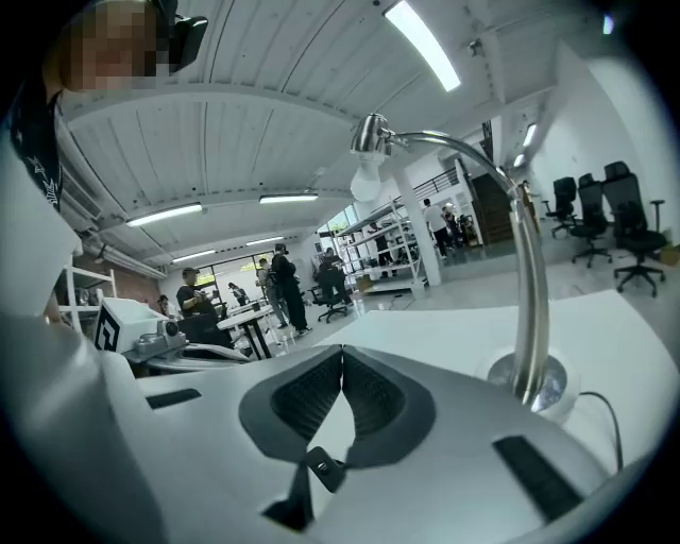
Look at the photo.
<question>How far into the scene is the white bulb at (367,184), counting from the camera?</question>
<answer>0.22 meters</answer>
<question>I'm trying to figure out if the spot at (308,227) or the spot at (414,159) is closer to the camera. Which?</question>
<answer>the spot at (414,159)</answer>
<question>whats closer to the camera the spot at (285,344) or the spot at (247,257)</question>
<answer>the spot at (285,344)</answer>
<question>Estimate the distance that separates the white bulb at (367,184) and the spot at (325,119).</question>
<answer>2.14 meters</answer>
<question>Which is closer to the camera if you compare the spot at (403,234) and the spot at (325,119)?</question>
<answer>the spot at (325,119)</answer>
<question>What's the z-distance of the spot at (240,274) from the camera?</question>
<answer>4.15 meters</answer>
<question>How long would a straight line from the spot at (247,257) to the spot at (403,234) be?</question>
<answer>4.18 meters</answer>
